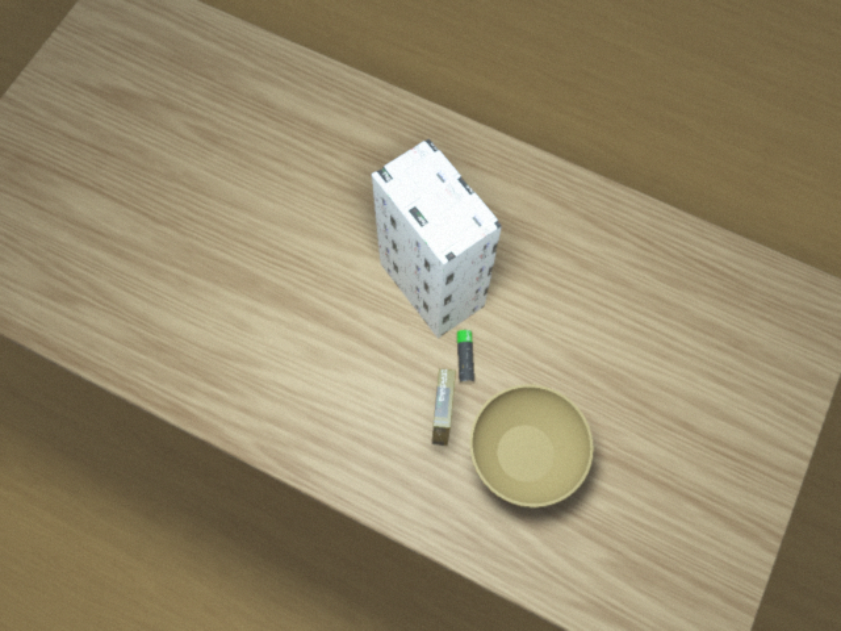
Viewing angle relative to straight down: 20 deg
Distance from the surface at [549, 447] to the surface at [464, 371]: 5.7 inches
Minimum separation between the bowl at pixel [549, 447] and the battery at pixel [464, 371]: 1.9 inches
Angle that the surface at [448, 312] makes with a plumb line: 0 deg
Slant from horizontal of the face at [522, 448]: 0 deg
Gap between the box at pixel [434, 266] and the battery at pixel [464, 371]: 0.4 inches
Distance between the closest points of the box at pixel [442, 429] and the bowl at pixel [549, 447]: 1.0 inches
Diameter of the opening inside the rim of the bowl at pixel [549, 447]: 5.6 inches
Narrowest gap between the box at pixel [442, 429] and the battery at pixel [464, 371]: 0.5 inches
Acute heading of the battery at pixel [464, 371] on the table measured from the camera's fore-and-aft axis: 3 deg
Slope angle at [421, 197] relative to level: 0 deg
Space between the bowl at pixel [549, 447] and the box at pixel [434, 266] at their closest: 4.6 inches
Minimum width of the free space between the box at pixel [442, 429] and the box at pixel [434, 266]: 2.8 inches
